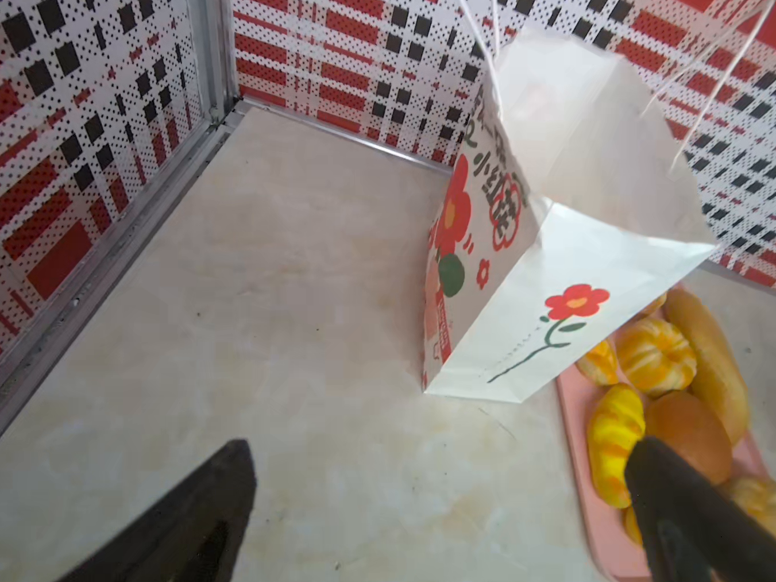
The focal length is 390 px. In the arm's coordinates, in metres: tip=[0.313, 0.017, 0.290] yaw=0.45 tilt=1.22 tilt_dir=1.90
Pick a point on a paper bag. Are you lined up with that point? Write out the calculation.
Paper bag: pixel (567, 229)
Going straight down, the gripper lands at: (323, 569)
Error right in the picture ≈ 0.078 m
Error up in the picture ≈ 0.115 m
Picture right, in the arm's axes = (cos(yaw), sin(yaw)) = (cos(0.45), sin(0.45)) = (0.900, 0.435)
Picture up, in the arm's axes = (-sin(yaw), cos(yaw)) = (-0.435, 0.900)
Move = error right × picture right + error up × picture up = 0.078 × (0.900, 0.435) + 0.115 × (-0.435, 0.900) = (0.020, 0.137) m
Target = tip + move = (0.313, 0.017) + (0.020, 0.137) = (0.333, 0.154) m
Length of the move = √(0.020² + 0.137²) = 0.138 m
Lined up (within 0.02 m)? 0.138 ≥ 0.02, so no
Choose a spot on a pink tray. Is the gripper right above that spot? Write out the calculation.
Pink tray: pixel (617, 555)
Going straight down, the gripper lands at: (323, 569)
Error right in the picture ≈ 0.266 m
Error up in the picture ≈ 0.011 m
Picture right, in the arm's axes = (cos(yaw), sin(yaw)) = (cos(0.45), sin(0.45)) = (0.900, 0.435)
Picture up, in the arm's axes = (-sin(yaw), cos(yaw)) = (-0.435, 0.900)
Move = error right × picture right + error up × picture up = 0.266 × (0.900, 0.435) + 0.011 × (-0.435, 0.900) = (0.235, 0.126) m
Target = tip + move = (0.313, 0.017) + (0.235, 0.126) = (0.548, 0.143) m
Length of the move = √(0.235² + 0.126²) = 0.267 m
Lined up (within 0.02 m)? 0.267 ≥ 0.02, so no
